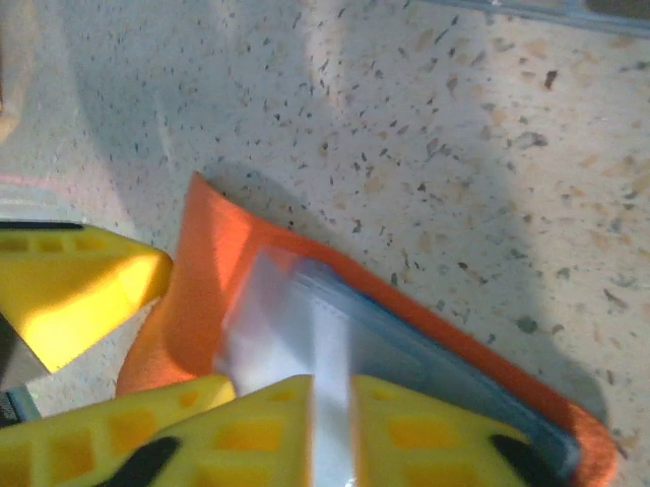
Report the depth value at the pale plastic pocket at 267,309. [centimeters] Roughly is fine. approximately 12 cm
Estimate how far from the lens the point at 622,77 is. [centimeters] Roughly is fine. approximately 7 cm
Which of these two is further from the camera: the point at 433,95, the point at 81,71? the point at 81,71
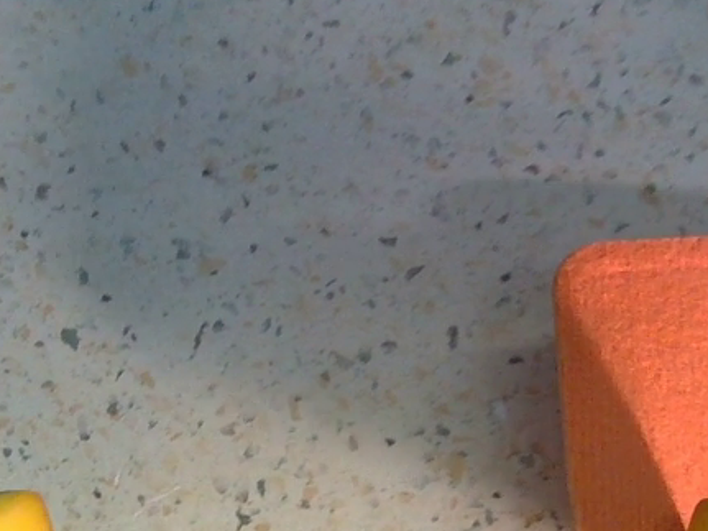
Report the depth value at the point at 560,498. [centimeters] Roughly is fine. approximately 12 cm
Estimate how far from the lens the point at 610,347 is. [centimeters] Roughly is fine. approximately 10 cm
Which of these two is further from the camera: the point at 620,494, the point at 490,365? the point at 490,365
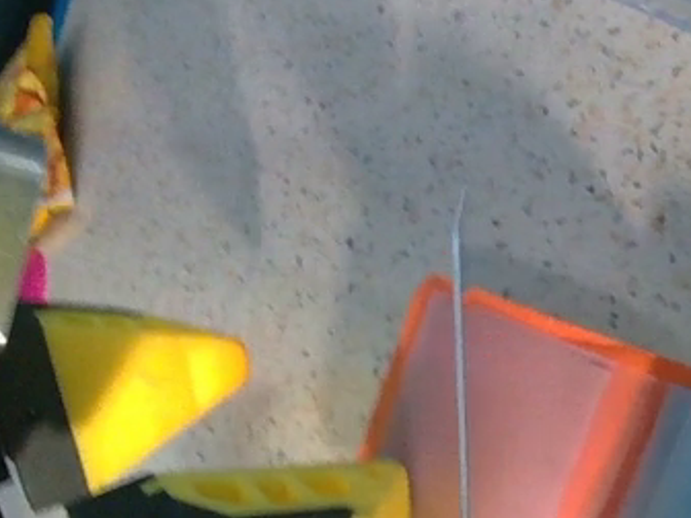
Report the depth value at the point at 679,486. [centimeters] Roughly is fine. approximately 16 cm
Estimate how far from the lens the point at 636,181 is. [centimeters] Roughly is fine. approximately 19 cm
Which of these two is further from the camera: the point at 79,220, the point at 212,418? the point at 79,220
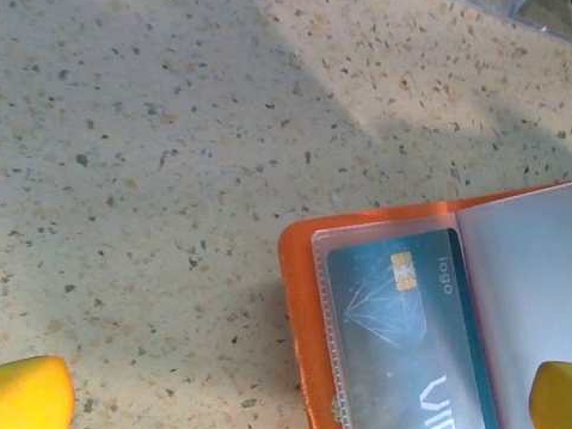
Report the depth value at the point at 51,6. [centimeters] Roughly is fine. approximately 15 cm
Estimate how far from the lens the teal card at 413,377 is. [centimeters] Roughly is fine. approximately 13 cm
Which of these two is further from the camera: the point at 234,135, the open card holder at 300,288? the point at 234,135
